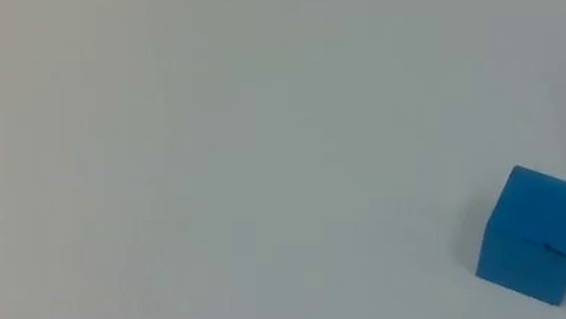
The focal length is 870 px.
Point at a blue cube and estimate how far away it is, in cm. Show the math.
Position in the image: (542, 218)
Edges: (515, 289), (556, 179)
Size in pixels = √((556 - 515)² + (289 - 179)²) = 117 px
Real size ≈ 6.4 cm
Depth = focal length × real size / size in pixels = 870 × 6.4 / 117 = 47.6 cm
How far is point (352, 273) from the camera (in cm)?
49.7
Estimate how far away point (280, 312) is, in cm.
48.3
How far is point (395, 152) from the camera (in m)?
0.550
